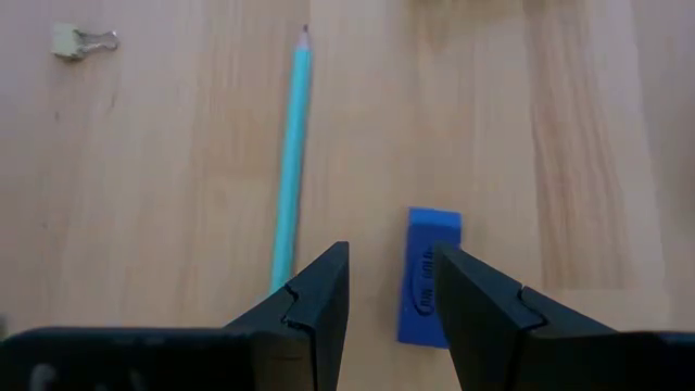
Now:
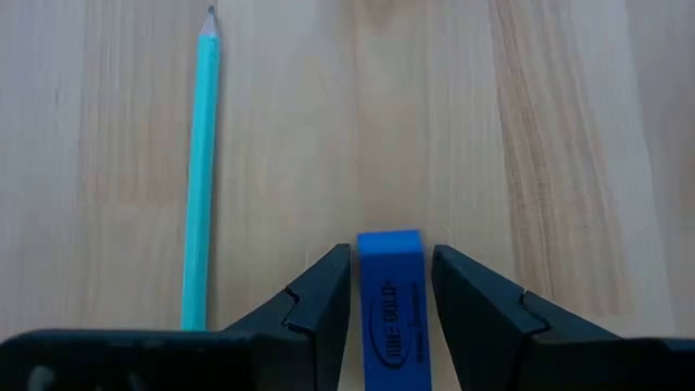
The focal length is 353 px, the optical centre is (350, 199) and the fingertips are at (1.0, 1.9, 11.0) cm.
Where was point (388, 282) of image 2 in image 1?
[429, 248]
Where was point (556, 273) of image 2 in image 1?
[573, 251]
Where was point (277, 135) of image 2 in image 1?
[351, 128]
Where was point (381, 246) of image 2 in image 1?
[427, 219]
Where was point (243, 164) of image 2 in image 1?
[323, 150]
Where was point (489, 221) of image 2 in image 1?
[519, 205]
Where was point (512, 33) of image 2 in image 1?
[545, 62]
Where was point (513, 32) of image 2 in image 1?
[545, 61]
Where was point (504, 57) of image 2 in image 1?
[538, 80]
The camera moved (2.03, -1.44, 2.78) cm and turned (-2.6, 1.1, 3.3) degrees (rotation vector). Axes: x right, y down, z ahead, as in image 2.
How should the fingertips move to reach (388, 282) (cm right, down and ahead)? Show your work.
Match in image 1: (429, 248)
Lens distortion: small
Without the rotation = (429, 248) rotated by (2.6, -1.1, -3.3) degrees = (424, 227)
Disparity in y = 227 - 282 = -55 px
Pixels from centre = 227 - 199 = 28 px
Depth = (focal length * move down - pixels from centre * move ahead) / disparity = (353 * (-1.44) - 28 * 2.78) / (-55) = (-508.32 - 77.84) / (-55) = -586.16 / (-55) = 10.7 cm
Right of the camera = (x - centre x) * depth / focal length = (388 - 350) * 10.7 / 353 = 1.2 cm
Down from the camera = (y - centre y) * depth / focal length = (282 - 199) * 10.7 / 353 = 2.5 cm
From the fingertips = (right, down, depth) - fingertips = (1.2, 2.5, 10.7) - (1.0, 1.9, 11.0) = (0.2, 0.6, -0.3) cm
Between the fingers? yes
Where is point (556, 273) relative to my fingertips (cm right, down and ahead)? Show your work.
Match in image 1: (573, 251)
Lens distortion: small
Without the rotation = (573, 251) rotated by (2.6, -1.1, -3.3) degrees = (565, 222)
Disparity in y = 222 - 273 = -51 px
Pixels from centre = 222 - 199 = 23 px
Depth = (focal length * move down - pixels from centre * move ahead) / disparity = (353 * (-1.44) - 23 * 2.78) / (-51) = (-508.32 - 63.94) / (-51) = -572.26 / (-51) = 11.2 cm
Right of the camera = (x - centre x) * depth / focal length = (556 - 350) * 11.2 / 353 = 6.5 cm
Down from the camera = (y - centre y) * depth / focal length = (273 - 199) * 11.2 / 353 = 2.3 cm
From the fingertips = (right, down, depth) - fingertips = (6.5, 2.3, 11.2) - (1.0, 1.9, 11.0) = (5.5, 0.4, 0.2) cm
Between the fingers? no
